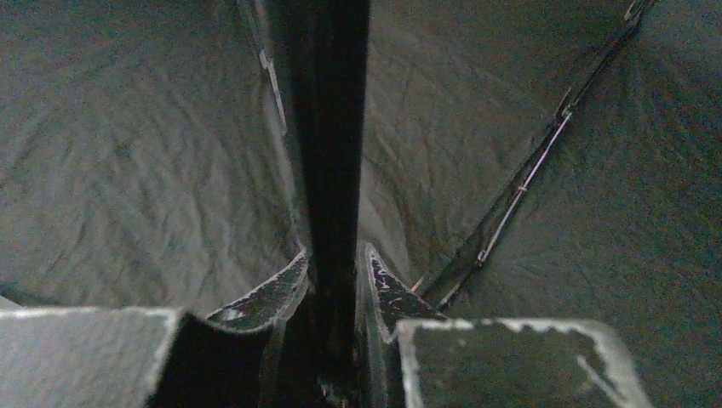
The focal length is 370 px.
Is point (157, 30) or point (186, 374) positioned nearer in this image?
point (186, 374)

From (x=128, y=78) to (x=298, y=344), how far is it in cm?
35.6

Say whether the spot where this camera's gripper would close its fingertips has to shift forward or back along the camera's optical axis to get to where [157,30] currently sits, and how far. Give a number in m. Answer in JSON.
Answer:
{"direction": "forward", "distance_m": 0.211}

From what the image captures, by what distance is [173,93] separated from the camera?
327 millimetres

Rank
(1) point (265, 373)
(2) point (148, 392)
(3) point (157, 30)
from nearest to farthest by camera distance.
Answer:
(2) point (148, 392)
(1) point (265, 373)
(3) point (157, 30)

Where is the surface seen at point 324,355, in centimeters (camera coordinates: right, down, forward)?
(-1.0, 4.3, 10.7)

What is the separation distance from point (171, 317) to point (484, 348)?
0.029 metres

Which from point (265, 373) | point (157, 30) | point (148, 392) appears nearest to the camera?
point (148, 392)

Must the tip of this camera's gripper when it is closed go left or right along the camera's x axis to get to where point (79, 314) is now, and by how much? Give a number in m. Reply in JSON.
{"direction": "left", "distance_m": 0.020}

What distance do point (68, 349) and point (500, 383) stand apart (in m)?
0.037

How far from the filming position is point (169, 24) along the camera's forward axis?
0.365 m

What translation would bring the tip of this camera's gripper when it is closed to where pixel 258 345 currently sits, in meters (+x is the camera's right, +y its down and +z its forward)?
(-0.007, 0.001, -0.101)

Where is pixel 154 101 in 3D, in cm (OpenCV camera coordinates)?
(-18.2, -9.3, 32.2)

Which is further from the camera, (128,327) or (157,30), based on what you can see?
(157,30)

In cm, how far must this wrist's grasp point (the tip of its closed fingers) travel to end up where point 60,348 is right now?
11.9

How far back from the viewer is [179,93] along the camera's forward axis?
327mm

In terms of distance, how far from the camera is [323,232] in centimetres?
7.7

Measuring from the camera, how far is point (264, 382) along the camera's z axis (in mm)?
57

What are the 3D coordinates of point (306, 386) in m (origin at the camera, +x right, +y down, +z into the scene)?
(-0.013, 0.045, 0.091)

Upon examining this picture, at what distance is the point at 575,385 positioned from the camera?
30 millimetres

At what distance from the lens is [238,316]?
74 millimetres

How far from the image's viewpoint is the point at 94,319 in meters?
0.034

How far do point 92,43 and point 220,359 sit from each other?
0.422 meters

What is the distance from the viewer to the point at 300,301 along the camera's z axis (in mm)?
86

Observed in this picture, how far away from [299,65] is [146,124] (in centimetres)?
31.5

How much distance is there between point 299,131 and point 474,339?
42 millimetres
